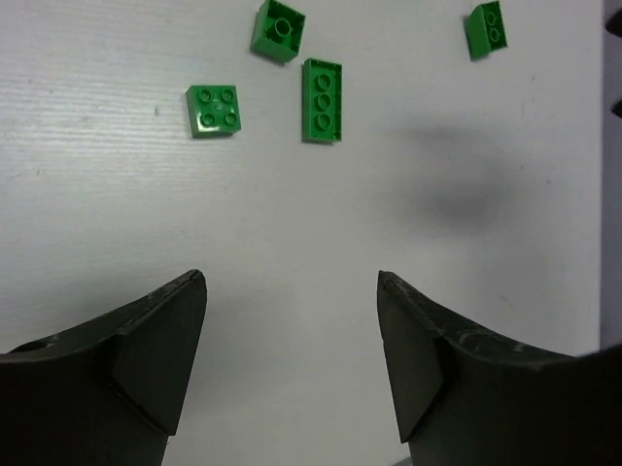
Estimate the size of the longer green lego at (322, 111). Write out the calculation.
Physical size ≈ 6.7 cm
Opposite edges: (322, 61), (322, 142)
Apparent size = 142 − 61 = 81 px
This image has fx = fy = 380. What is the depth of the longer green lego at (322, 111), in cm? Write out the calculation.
Distance = focal length × physical size ÷ apparent size = 380 × 6.7 ÷ 81 = 31.4 cm
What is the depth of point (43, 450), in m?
0.063
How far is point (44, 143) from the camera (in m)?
0.233
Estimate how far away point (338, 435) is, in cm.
35.6
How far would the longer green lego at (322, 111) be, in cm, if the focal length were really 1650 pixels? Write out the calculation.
Distance = focal length × physical size ÷ apparent size = 1650 × 6.7 ÷ 81 = 136.5 cm
